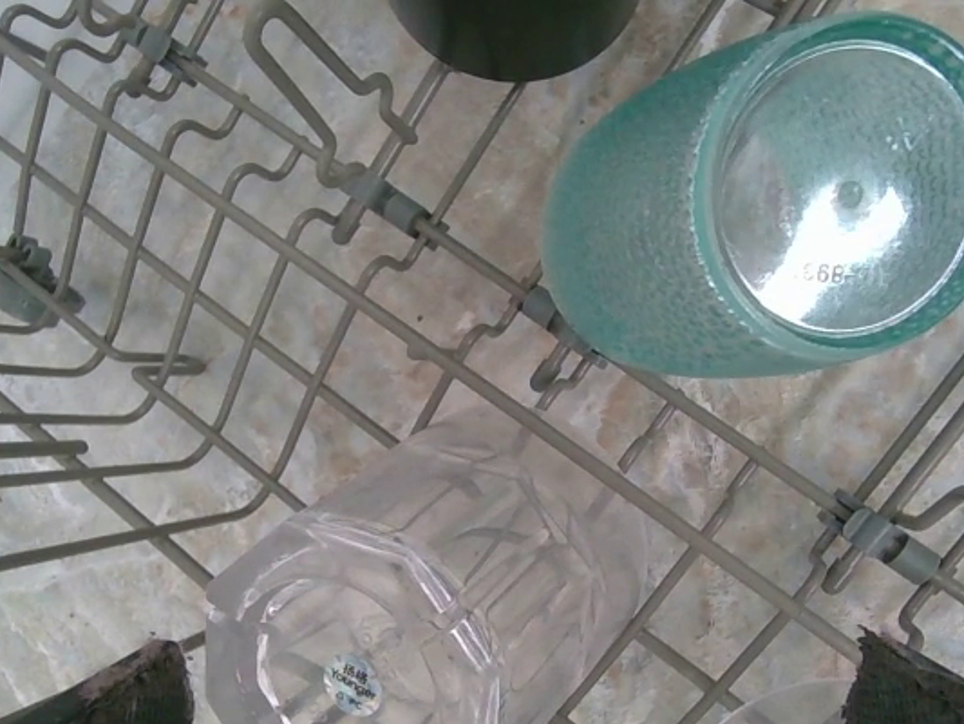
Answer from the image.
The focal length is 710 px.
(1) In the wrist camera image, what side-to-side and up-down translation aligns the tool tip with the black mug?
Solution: 0.4cm left and 8.0cm up
